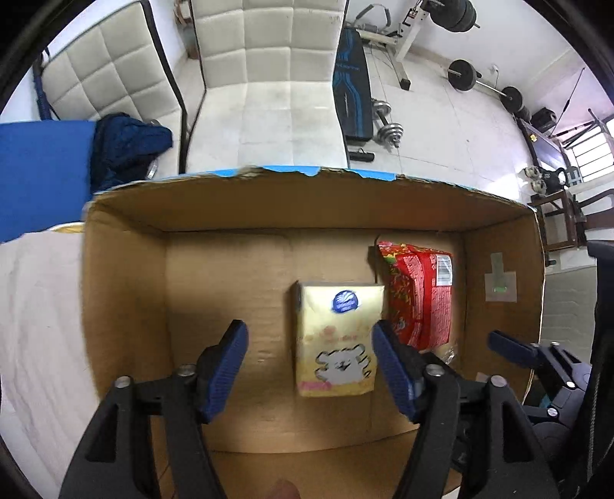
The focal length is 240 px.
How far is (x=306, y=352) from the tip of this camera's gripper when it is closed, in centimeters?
4.7

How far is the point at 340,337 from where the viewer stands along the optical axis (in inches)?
6.49

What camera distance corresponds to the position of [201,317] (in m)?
0.19

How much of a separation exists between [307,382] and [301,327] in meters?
0.04

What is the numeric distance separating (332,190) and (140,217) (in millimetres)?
138

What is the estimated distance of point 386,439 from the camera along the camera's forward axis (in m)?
0.20

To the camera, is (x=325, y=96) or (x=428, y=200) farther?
(x=325, y=96)

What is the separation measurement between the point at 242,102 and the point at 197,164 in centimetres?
23.3

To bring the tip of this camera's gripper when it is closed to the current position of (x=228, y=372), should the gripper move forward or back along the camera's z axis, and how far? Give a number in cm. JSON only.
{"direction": "back", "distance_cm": 5.1}

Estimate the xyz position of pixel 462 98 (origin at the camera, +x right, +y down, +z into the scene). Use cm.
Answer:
(122.4, -127.1, 123.6)

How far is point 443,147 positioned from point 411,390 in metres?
1.49

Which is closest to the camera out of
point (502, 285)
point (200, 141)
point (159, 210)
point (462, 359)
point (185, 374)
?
point (185, 374)

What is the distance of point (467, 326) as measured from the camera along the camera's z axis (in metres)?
0.21

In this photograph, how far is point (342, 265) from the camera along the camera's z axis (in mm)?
214

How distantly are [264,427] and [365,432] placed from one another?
108 millimetres

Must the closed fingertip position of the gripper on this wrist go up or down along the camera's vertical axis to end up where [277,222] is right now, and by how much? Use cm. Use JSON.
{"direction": "up", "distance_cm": 6.4}

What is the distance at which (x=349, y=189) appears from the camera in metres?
0.13

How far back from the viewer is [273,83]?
1.850 feet

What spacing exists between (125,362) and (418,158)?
1345 mm

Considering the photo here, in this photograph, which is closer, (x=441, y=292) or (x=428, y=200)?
(x=428, y=200)

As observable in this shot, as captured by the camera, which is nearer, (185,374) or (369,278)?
(185,374)

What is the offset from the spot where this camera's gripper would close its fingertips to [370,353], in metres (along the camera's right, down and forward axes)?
(0.048, 0.039, 0.037)

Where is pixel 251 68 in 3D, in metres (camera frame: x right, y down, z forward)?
(-0.166, -0.552, 0.504)

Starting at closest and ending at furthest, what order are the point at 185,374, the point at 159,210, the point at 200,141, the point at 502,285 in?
1. the point at 185,374
2. the point at 159,210
3. the point at 502,285
4. the point at 200,141

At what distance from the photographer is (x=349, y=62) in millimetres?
895

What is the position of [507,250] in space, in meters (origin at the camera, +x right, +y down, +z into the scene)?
(0.188, -0.008, 0.164)

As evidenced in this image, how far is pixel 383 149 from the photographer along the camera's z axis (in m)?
1.05
